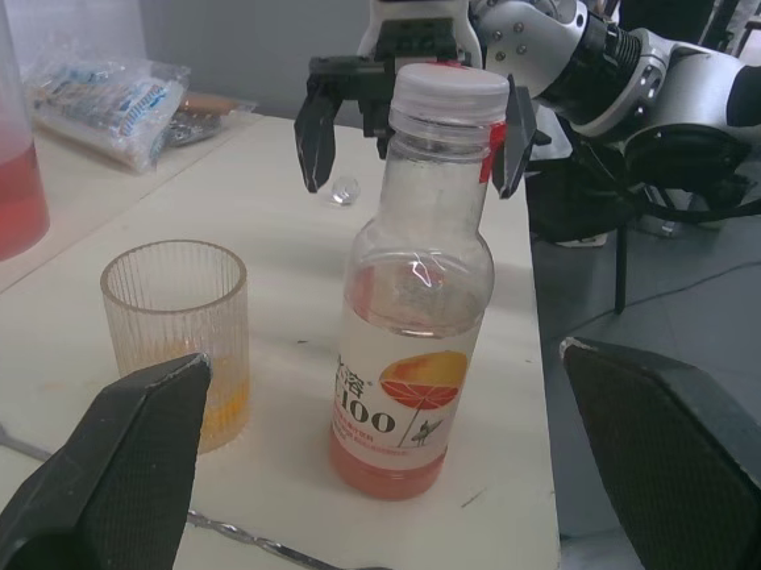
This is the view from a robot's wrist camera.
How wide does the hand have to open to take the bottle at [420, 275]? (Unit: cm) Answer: 5.7 centimeters
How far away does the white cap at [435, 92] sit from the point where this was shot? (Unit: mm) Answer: 168 millimeters
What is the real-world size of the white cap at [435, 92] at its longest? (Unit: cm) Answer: 3.8 centimeters
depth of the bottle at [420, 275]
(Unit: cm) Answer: 19.6 centimeters
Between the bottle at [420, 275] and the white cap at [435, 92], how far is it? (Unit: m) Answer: 0.064 meters
